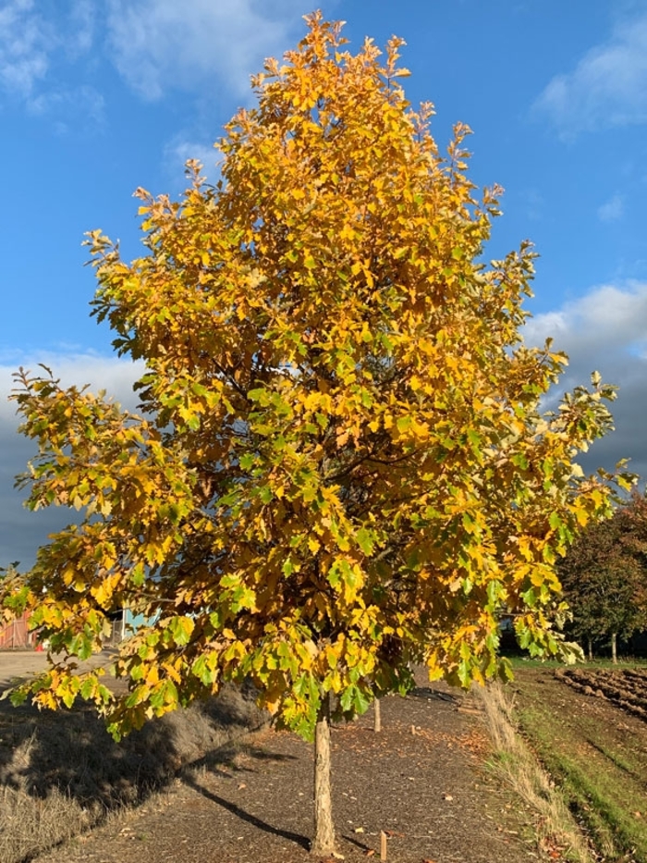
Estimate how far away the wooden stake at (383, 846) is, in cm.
659.0
